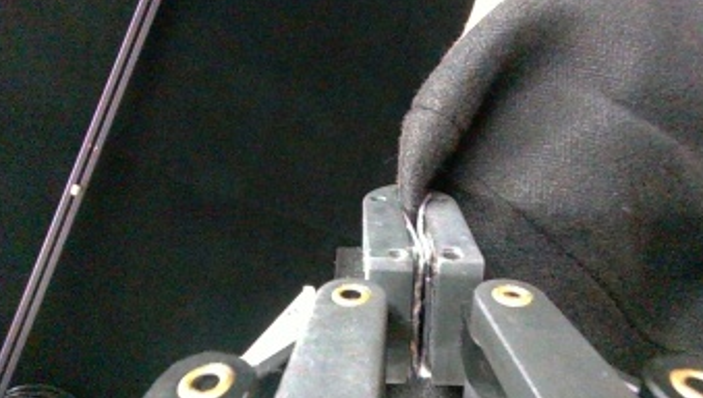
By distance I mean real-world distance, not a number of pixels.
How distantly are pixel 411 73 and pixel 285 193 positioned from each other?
0.522 m

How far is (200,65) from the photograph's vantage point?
111.9 cm

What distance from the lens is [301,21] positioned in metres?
1.191

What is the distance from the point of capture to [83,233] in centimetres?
111.4

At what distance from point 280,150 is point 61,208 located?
0.535 metres

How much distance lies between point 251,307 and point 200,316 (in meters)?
0.145

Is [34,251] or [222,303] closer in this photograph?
[34,251]

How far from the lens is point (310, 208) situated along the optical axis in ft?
4.368

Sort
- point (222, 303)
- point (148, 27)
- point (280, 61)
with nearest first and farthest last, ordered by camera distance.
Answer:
point (148, 27), point (280, 61), point (222, 303)

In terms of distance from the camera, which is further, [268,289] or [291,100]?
[268,289]

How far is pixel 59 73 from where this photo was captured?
997mm

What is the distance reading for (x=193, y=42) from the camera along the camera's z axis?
1.100 m

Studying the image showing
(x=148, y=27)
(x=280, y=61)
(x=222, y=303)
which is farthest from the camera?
(x=222, y=303)

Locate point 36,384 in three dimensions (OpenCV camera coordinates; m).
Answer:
(-0.802, 0.473, 1.172)

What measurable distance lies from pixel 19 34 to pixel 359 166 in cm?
86.1

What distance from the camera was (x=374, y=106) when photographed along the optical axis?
52.38 inches

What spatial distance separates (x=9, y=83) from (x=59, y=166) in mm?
195

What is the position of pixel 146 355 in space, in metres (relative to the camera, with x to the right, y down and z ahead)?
(-0.565, 0.432, 1.261)

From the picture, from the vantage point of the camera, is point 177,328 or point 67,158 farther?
point 177,328

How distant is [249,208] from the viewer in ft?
4.140

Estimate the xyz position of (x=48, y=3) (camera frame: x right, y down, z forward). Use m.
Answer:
(-0.638, -0.414, 0.961)

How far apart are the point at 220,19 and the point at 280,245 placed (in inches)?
24.70

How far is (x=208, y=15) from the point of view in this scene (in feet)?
3.603
